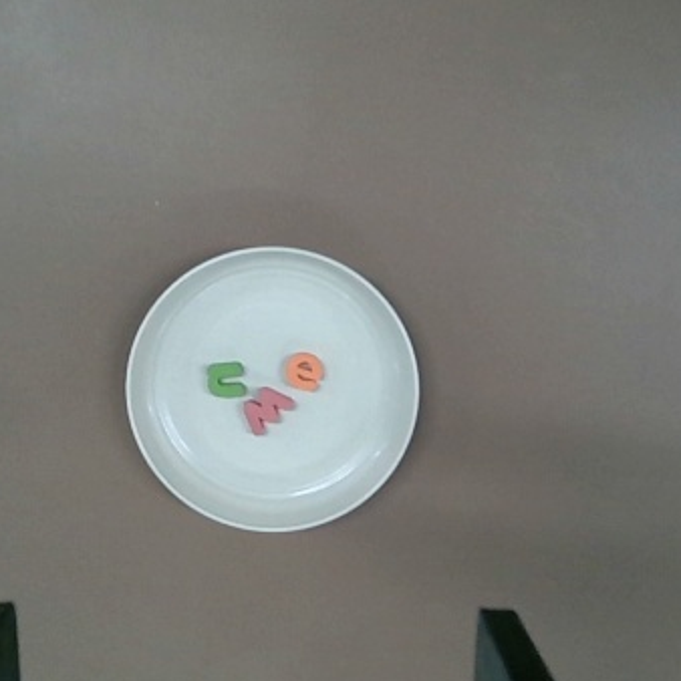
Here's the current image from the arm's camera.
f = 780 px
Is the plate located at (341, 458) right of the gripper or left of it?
right
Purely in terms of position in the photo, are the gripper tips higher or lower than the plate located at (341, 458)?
lower
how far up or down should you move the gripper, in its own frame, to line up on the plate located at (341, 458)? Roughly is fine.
down: 7 centimeters
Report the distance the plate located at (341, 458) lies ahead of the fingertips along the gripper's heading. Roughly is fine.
39 centimeters
